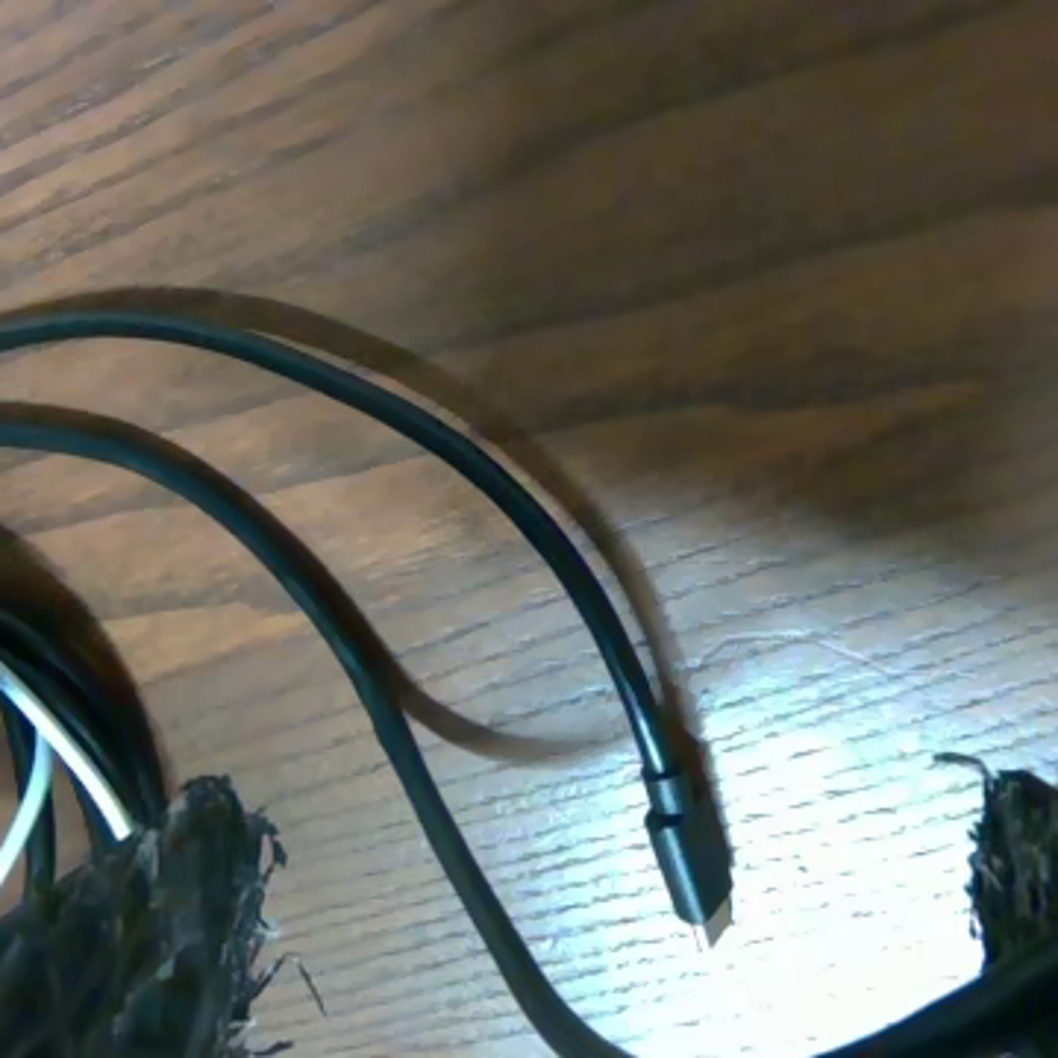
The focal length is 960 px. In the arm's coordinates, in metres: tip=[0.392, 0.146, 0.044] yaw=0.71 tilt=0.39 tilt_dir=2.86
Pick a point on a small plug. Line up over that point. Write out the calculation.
Small plug: pixel (686, 827)
Going straight down, the gripper lands at: (669, 727)
Offset right in the image ≈ 0.003 m
Offset up in the image ≈ -0.015 m
Image right, in the arm's axes = (cos(yaw), sin(yaw)) = (cos(0.71), sin(0.71)) = (0.758, 0.652)
Image up, in the arm's axes = (-sin(yaw), cos(yaw)) = (-0.652, 0.758)
Move = offset right × image right + offset up × image up = 0.003 × (0.758, 0.652) + (-0.015) × (-0.652, 0.758) = (0.012, -0.009) m
Goal = tip + move = (0.392, 0.146) + (0.012, -0.009) = (0.404, 0.137) m
Distance to move = √(0.012² + (-0.009)²) = 0.015 m
Lined up to begin with (within 0.02 m)? 0.015 < 0.02, so yes
